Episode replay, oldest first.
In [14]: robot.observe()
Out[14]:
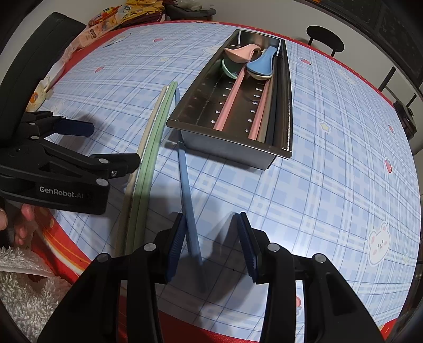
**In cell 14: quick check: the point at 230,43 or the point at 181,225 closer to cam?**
The point at 181,225

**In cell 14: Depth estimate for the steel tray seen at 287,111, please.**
About 12.3 centimetres

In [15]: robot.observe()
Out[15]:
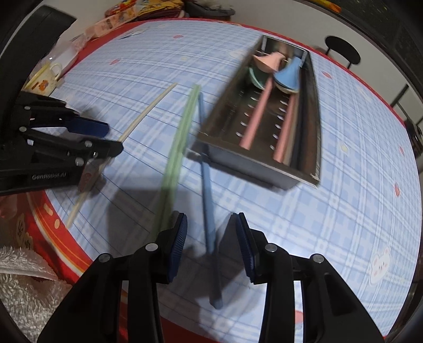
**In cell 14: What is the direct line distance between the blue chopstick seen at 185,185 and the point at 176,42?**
About 34.1 centimetres

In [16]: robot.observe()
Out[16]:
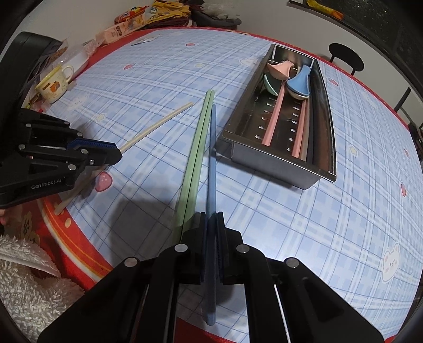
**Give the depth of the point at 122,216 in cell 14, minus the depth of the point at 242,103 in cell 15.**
-5.0 centimetres

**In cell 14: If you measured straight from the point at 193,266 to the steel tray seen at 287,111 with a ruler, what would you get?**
About 15.2 centimetres

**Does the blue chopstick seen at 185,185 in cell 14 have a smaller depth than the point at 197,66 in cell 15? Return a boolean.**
True

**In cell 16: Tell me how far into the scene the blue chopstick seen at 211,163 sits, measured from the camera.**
About 15.1 centimetres

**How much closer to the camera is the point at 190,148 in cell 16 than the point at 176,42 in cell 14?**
10.7 centimetres

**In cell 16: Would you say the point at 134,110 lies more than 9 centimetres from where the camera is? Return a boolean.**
True

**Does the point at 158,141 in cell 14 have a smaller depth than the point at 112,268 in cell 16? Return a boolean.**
False

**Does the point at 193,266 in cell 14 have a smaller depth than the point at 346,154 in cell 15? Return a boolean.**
True

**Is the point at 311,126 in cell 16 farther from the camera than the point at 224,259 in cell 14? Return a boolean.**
True

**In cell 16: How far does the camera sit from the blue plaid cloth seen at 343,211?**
About 12.5 centimetres

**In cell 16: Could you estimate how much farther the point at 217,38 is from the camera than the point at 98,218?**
About 19.7 centimetres

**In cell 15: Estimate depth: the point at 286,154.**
About 14.4 centimetres

